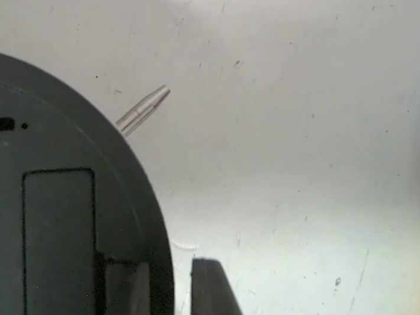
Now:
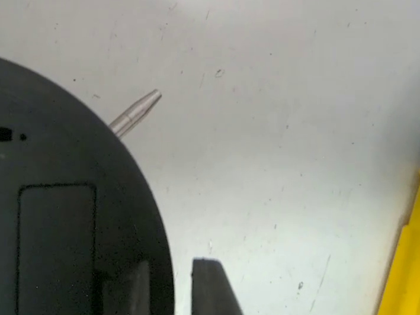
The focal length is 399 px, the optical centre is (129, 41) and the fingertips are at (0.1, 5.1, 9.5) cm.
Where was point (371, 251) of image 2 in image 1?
[416, 246]
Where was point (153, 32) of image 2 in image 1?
[169, 28]
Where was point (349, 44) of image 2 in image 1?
[375, 30]
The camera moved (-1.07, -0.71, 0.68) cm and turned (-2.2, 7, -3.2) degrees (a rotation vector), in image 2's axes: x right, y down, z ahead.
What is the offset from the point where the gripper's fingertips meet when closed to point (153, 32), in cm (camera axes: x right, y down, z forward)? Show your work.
In image 1: (169, 28)
Lens distortion: small
With the camera's turn undone = (169, 28) rotated by (2.2, -7, 3.2) degrees = (121, 14)
Parallax in x = 121 - 153 = -32 px
Pixels from centre = 121 - 129 = -8 px
Depth = (focal length · move right - pixels from centre · move ahead) / parallax = (399 · (-1.07) - (-8) · 0.68) / (-32) = (-426.93 - (-5.44)) / (-32) = -421.49 / (-32) = 13.2 cm
Right of the camera = (x - centre x) · depth / focal length = (153 - 129) · 13.2 / 399 = 0.8 cm
Down from the camera = (y - centre y) · depth / focal length = (32 - 41) · 13.2 / 399 = -0.3 cm
Offset = (right, down, depth) - fingertips = (0.8, -0.3, 13.2) - (0.1, 5.1, 9.5) = (0.7, -5.4, 3.7) cm
Between the fingers? no
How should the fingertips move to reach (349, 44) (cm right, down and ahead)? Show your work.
In image 1: (375, 30)
Lens distortion: small
With the camera's turn undone = (375, 30) rotated by (2.2, -7, 3.2) degrees = (313, 27)
Parallax in x = 313 - 349 = -36 px
Pixels from centre = 313 - 129 = 184 px
Depth = (focal length · move right - pixels from centre · move ahead) / parallax = (399 · (-1.07) - 184 · 0.68) / (-36) = (-426.93 - 125.12) / (-36) = -552.05 / (-36) = 15.3 cm
Right of the camera = (x - centre x) · depth / focal length = (349 - 129) · 15.3 / 399 = 8.4 cm
Down from the camera = (y - centre y) · depth / focal length = (44 - 41) · 15.3 / 399 = 0.1 cm
Offset = (right, down, depth) - fingertips = (8.4, 0.1, 15.3) - (0.1, 5.1, 9.5) = (8.3, -5.0, 5.8) cm
Between the fingers? no
